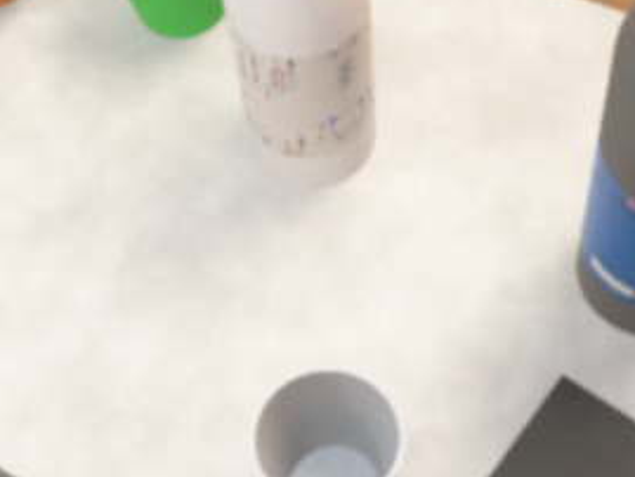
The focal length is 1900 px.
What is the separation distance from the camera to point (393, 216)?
3.626ft

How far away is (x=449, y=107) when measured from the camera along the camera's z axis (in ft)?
3.719

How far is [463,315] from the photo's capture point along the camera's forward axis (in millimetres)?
1076

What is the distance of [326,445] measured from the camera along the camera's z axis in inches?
40.98
